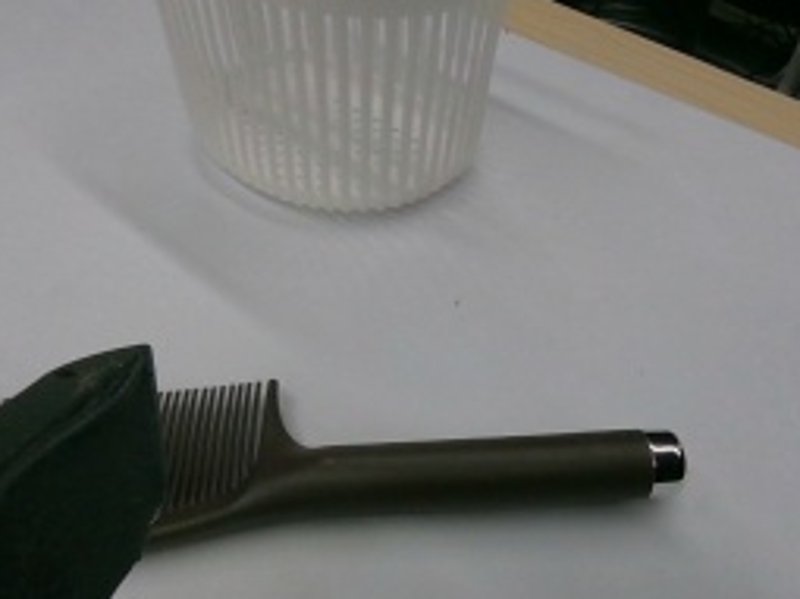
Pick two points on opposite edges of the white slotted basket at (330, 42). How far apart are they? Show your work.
Physical size ≈ 11.3 cm
Edges: (180, 79), (487, 79)
Size in pixels = 487 - 180 = 307 px
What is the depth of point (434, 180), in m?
0.268
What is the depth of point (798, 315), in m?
0.246
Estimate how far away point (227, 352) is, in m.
0.218
